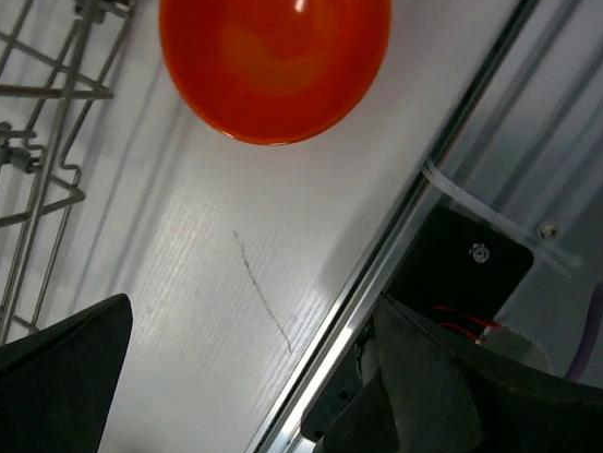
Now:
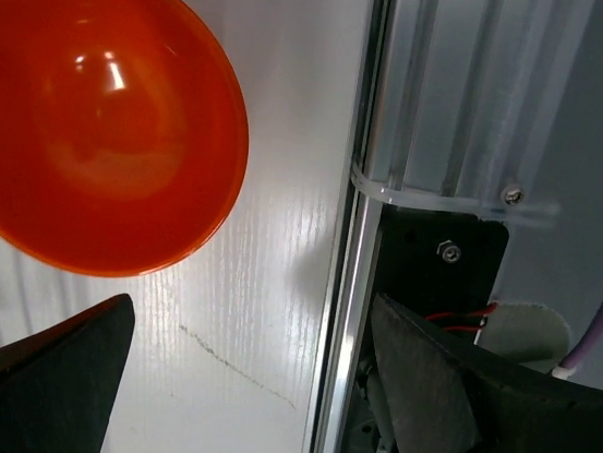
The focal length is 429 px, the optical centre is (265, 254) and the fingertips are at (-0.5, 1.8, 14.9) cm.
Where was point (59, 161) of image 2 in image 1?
[227, 40]
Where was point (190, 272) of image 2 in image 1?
[265, 188]
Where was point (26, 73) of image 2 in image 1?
out of view
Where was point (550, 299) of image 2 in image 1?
[545, 341]
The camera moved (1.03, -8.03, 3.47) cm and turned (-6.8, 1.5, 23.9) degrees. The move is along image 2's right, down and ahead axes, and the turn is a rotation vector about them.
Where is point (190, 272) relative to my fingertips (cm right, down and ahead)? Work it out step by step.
Same point in image 1: (265, 188)
Lens distortion: small
Without the rotation = (265, 188) rotated by (6.8, -1.5, -23.9) degrees = (216, 144)
Shift in y = 144 - 272 = -128 px
Pixels from centre = 144 - 254 = -110 px
Depth = (focal length * move down - pixels from centre * move ahead) / shift = (429 * (-8.03) - (-110) * 3.47) / (-128) = (-3444.87 - (-381.7)) / (-128) = -3063.17 / (-128) = 23.9 cm
Right of the camera = (x - centre x) * depth / focal length = (190 - 265) * 23.9 / 429 = -4.2 cm
Down from the camera = (y - centre y) * depth / focal length = (272 - 254) * 23.9 / 429 = 1.0 cm
Offset = (right, down, depth) - fingertips = (-4.2, 1.0, 23.9) - (-0.5, 1.8, 14.9) = (-3.7, -0.8, 9.0) cm
Is that point where the fingertips would close? no
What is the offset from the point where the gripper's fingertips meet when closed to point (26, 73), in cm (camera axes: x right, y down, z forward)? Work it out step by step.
Same point in image 1: out of view, so can't triangulate
Estimated depth ~ 17.4 cm
Right of the camera = (x - centre x) * depth / focal length = (26 - 265) * 17.4 / 429 = -9.7 cm
Down from the camera = (y - centre y) * depth / focal length = (73 - 254) * 17.4 / 429 = -7.3 cm
Offset = (right, down, depth) - fingertips = (-9.7, -7.3, 17.4) - (-0.5, 1.8, 14.9) = (-9.2, -9.1, 2.5) cm
Is that point where the fingertips would close? no
